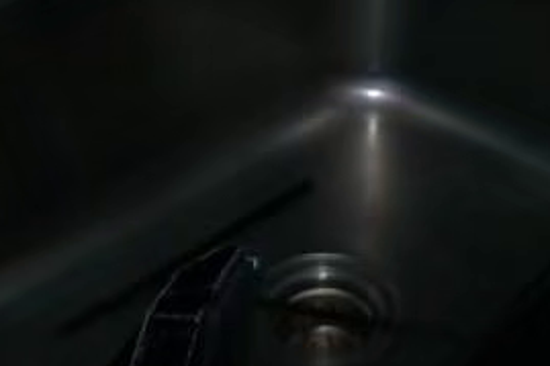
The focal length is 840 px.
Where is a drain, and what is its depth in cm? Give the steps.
Location: (330, 311)
Opposite edges: (271, 320), (392, 300)
Apparent size = √((392 - 271)² + (320 - 300)²) = 123 px
True size ≈ 8.5 cm
Depth = focal length × true size / apparent size = 840 × 8.5 / 123 = 58.0 cm
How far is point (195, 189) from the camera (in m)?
0.63
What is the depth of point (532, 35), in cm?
64.7
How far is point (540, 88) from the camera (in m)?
0.66
